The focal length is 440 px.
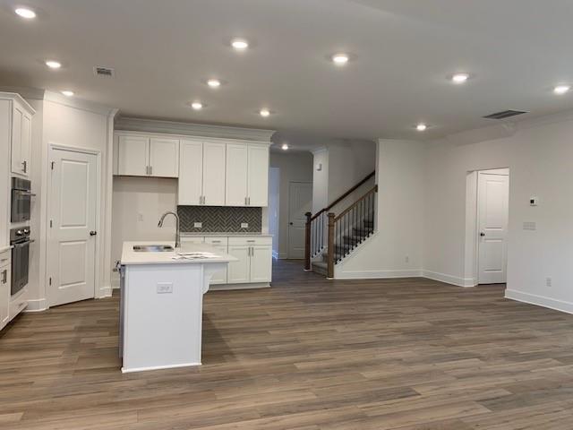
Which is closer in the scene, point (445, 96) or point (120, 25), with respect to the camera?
point (120, 25)

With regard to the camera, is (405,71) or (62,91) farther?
(62,91)

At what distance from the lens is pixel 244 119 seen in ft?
22.1

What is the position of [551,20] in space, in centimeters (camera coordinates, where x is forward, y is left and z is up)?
(305, -185, 136)

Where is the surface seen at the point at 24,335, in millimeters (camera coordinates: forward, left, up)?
(4305, 2572, -1182)

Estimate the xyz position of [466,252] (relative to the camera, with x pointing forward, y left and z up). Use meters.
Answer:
(7.67, -3.14, -0.65)

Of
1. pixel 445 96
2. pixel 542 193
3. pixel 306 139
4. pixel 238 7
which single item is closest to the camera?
pixel 238 7

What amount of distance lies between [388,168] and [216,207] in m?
3.38

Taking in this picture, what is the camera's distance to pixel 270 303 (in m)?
6.04

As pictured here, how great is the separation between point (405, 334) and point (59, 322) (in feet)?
12.3

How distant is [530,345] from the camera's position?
436 cm

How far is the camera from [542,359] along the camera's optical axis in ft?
12.9

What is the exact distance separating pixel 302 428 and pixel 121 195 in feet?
17.2

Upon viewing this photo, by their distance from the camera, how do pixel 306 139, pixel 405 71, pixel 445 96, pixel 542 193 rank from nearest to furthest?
pixel 405 71 → pixel 445 96 → pixel 542 193 → pixel 306 139

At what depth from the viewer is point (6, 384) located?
3123 millimetres

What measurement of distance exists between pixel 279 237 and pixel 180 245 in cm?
655

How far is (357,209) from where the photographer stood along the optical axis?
945 cm

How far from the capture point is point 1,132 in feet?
14.1

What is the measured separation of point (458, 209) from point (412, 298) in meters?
2.21

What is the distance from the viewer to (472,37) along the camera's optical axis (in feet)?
11.2

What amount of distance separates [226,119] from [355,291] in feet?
11.2

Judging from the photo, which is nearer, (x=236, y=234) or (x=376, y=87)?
(x=376, y=87)

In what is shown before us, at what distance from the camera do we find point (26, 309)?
5.24m
